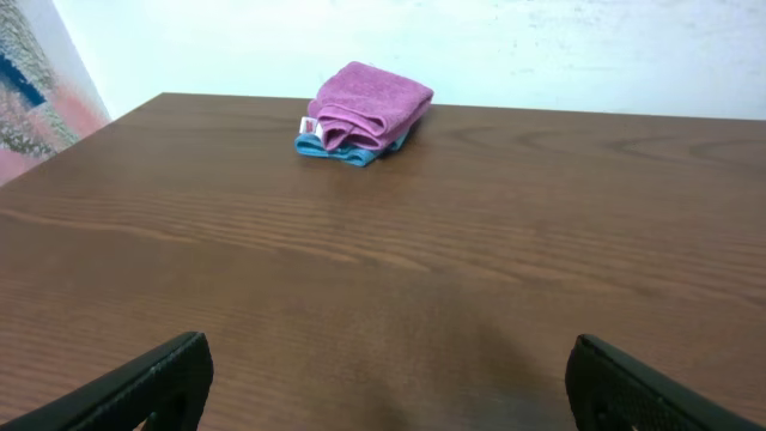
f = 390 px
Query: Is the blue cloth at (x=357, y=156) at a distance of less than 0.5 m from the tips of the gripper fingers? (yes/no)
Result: Yes
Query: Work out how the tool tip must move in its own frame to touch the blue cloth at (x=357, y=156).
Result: 0.034 m left; 0.067 m down; 0.375 m forward
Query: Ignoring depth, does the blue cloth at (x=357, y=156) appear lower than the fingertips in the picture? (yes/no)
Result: No
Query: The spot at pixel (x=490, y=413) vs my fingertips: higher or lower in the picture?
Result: Lower
